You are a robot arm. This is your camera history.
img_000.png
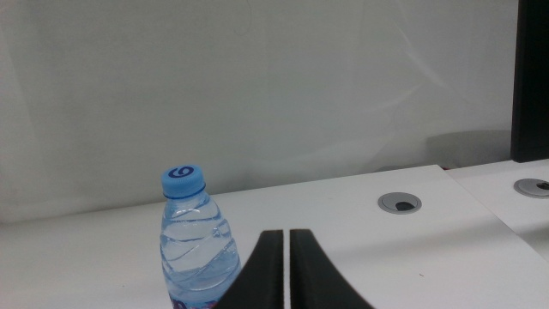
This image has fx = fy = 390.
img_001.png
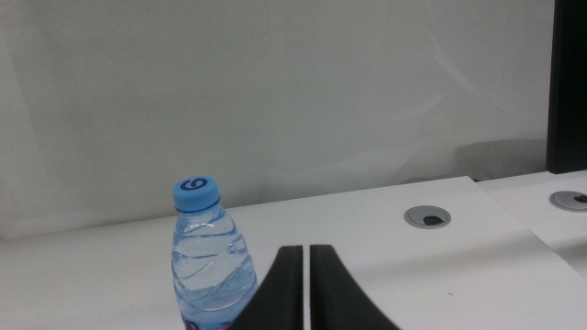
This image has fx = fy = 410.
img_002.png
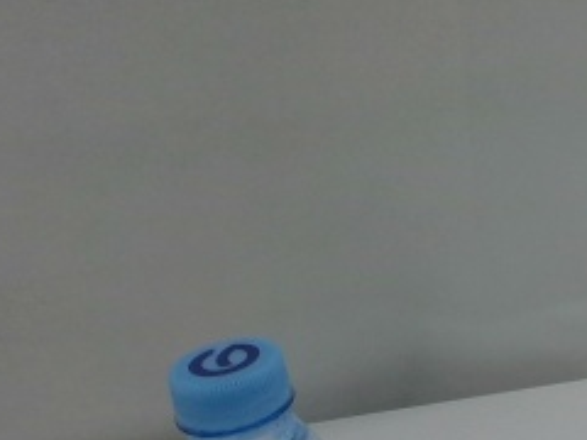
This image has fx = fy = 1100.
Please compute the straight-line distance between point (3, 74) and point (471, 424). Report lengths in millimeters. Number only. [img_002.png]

293

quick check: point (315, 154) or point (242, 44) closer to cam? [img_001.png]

point (242, 44)

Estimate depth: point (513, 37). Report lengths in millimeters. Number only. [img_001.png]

597

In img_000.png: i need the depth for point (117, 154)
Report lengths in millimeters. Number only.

577

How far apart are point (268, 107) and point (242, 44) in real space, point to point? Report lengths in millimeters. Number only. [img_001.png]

92

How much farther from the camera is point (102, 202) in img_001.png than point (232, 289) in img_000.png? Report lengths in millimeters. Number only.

510

